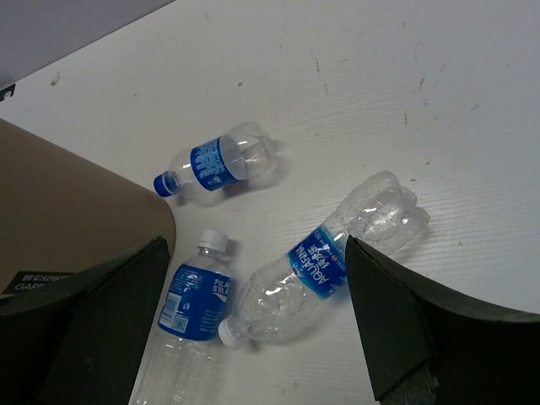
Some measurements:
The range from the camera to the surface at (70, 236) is 0.28 m.
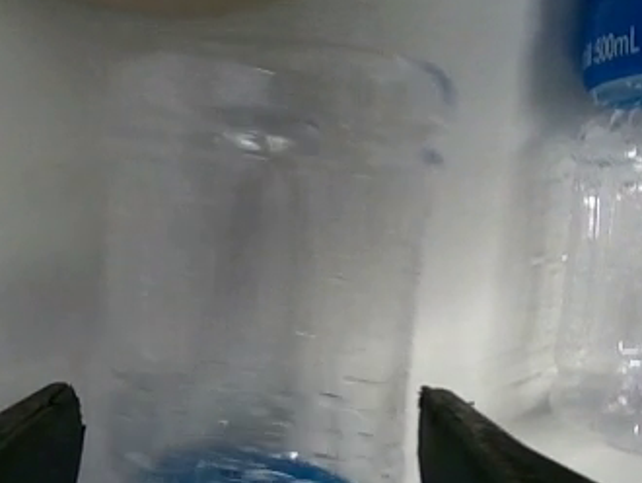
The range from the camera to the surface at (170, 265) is 0.18 m.
